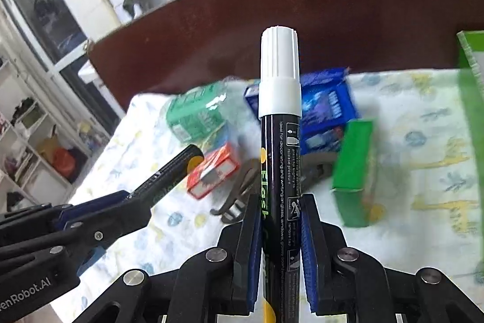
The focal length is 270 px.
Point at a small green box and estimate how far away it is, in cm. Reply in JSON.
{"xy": [355, 169], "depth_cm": 17.1}
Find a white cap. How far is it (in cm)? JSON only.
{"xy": [281, 93], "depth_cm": 11.1}
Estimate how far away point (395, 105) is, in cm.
27.5
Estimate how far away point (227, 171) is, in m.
0.248
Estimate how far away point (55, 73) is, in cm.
154.1
